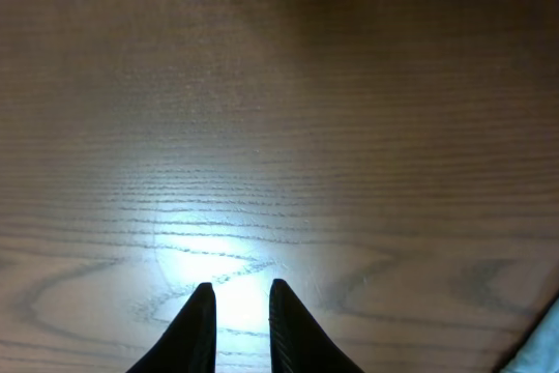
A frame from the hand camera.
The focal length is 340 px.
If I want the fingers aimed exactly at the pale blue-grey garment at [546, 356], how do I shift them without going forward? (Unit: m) right by 0.209; down by 0.131
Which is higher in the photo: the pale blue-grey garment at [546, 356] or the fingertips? the fingertips
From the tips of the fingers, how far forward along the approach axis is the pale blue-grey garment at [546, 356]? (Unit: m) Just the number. 0.089
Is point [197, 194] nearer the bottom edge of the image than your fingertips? no
